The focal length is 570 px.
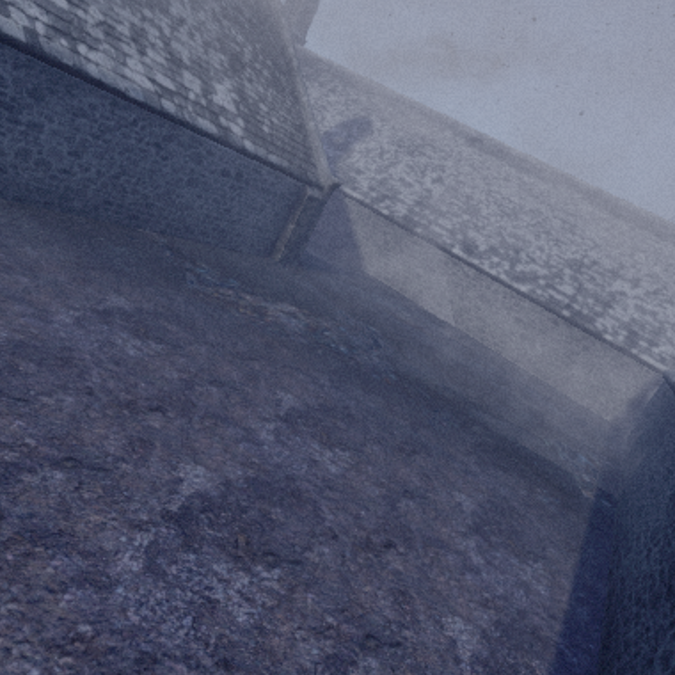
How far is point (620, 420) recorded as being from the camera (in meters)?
23.4

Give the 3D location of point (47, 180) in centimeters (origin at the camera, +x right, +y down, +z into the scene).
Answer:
(-601, -319, 1243)

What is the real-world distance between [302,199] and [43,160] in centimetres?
879

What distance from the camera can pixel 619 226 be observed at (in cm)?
2843

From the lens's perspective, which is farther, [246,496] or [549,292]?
[549,292]

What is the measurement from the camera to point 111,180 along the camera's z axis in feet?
44.7

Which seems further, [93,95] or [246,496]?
[93,95]

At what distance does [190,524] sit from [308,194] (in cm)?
1539

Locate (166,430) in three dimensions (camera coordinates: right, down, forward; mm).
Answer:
(-2033, 1139, 6787)

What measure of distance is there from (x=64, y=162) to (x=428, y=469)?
32.3 feet

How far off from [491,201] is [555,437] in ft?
54.1

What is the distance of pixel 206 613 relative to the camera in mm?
4505

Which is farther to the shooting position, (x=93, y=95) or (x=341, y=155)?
(x=341, y=155)

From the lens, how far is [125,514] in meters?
5.16

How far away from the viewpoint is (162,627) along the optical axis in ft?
13.8

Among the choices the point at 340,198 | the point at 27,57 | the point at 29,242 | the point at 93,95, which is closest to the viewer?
the point at 29,242

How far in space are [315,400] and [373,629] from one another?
5.05 meters

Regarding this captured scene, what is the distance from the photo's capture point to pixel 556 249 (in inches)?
1068

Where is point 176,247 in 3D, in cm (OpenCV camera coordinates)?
(-409, -222, 1505)

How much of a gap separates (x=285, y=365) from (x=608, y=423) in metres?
17.5

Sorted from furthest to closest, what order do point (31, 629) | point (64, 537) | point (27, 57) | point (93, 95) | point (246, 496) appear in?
1. point (93, 95)
2. point (27, 57)
3. point (246, 496)
4. point (64, 537)
5. point (31, 629)

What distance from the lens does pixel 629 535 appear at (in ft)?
30.9

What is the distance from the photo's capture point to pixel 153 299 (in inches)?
423
